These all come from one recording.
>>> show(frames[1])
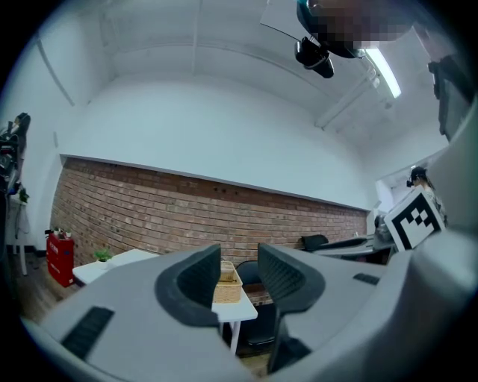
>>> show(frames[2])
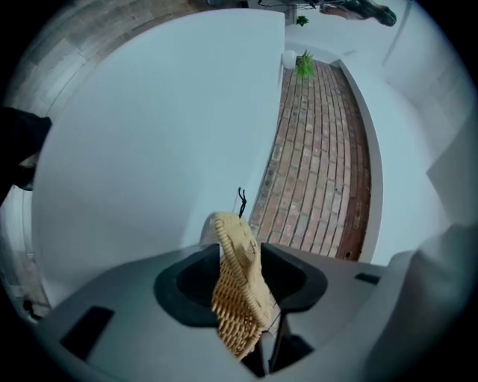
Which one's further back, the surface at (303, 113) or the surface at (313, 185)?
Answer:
the surface at (303, 113)
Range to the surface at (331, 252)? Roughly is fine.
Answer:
448 mm
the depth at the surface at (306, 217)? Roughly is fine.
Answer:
514 mm
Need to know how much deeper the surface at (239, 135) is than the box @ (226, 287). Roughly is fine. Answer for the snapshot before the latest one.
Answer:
675 mm
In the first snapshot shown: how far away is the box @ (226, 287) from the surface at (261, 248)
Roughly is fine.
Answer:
416 mm
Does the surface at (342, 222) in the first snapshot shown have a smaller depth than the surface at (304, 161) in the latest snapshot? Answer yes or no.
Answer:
no
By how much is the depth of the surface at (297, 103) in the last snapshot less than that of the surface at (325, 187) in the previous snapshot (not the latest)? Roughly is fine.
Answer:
524 mm
